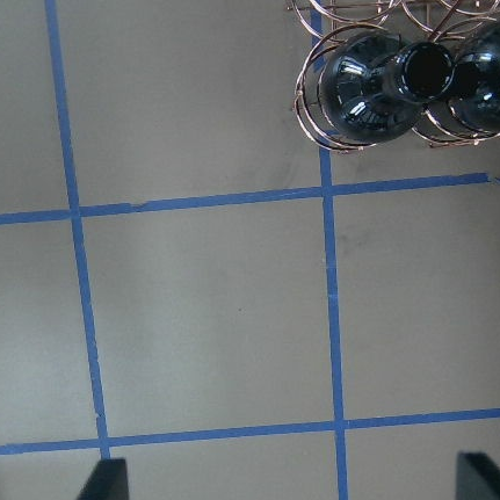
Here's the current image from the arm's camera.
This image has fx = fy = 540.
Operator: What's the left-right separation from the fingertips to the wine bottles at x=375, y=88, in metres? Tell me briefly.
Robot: Maybe 0.063 metres to the right.
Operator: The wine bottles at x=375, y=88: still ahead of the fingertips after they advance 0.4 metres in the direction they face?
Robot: no
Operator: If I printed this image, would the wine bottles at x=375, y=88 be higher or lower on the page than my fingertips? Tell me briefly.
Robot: In the image, the wine bottles at x=375, y=88 appears higher than the fingertips.
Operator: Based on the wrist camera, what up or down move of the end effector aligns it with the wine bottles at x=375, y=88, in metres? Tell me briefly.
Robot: Around 0.146 metres up, I think.
